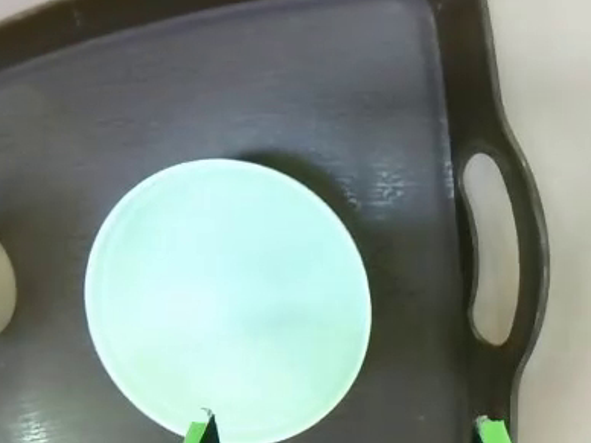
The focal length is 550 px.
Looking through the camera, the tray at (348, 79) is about 0.241 meters away.
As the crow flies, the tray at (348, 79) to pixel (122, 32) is 0.113 meters.
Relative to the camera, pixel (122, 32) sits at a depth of 0.254 meters.
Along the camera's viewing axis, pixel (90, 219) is 0.269 meters out.
